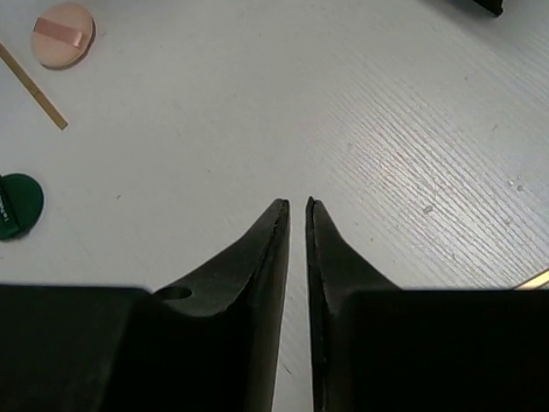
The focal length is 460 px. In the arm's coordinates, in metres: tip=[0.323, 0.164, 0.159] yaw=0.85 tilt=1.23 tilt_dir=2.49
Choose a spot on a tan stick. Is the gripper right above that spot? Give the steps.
Tan stick: pixel (21, 76)
Spot straight below the gripper: (353, 263)
Error right in the picture ≈ -0.281 m
Error up in the picture ≈ 0.161 m
Picture right, in the arm's axes = (cos(yaw), sin(yaw)) = (cos(0.85), sin(0.85)) = (0.660, 0.751)
Picture up, in the arm's axes = (-sin(yaw), cos(yaw)) = (-0.751, 0.660)
Move = error right × picture right + error up × picture up = -0.281 × (0.660, 0.751) + 0.161 × (-0.751, 0.660) = (-0.306, -0.105) m
Goal = tip + move = (0.323, 0.164) + (-0.306, -0.105) = (0.017, 0.059) m
Length of the move = √((-0.306)² + (-0.105)²) = 0.324 m
Lined up (within 0.02 m)? 0.324 ≥ 0.02, so no
